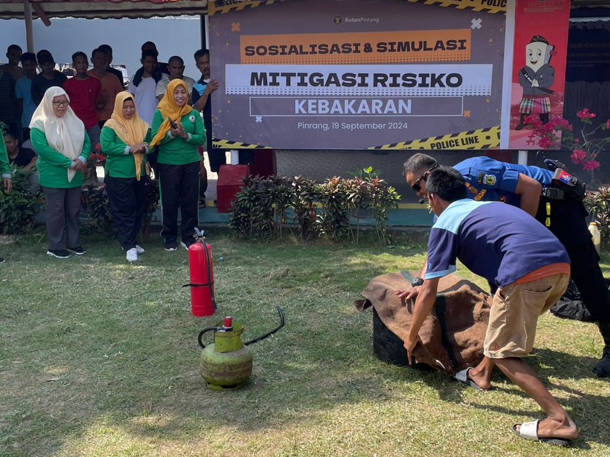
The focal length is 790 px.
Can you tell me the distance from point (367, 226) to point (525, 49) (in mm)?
2670

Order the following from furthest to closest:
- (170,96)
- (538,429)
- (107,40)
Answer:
(107,40)
(170,96)
(538,429)

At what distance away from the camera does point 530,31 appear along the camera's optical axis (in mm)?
8794

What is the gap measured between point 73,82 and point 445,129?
4554 millimetres

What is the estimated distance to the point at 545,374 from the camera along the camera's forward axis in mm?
5069

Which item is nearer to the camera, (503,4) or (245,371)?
(245,371)

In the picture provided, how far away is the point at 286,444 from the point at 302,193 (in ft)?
14.7

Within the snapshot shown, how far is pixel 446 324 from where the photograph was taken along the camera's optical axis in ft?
16.2

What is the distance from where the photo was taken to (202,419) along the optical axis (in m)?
4.56

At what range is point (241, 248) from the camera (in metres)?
8.39

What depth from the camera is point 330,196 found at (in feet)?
27.5

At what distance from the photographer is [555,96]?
8867mm

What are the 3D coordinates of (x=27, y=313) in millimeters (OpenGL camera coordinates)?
(-2275, -697, -6470)

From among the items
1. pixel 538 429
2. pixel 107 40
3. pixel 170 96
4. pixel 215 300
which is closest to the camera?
pixel 538 429

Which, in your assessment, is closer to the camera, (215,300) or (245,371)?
(245,371)

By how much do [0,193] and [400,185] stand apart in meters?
4.91

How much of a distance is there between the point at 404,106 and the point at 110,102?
150 inches

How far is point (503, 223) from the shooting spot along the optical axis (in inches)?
165

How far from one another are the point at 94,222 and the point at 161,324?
10.2 ft

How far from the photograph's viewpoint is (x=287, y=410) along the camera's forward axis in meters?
4.65

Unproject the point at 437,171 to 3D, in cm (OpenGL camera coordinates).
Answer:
(73, 32, -434)

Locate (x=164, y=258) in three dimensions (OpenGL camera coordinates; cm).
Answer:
(-143, -30, -803)

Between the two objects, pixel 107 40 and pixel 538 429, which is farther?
pixel 107 40
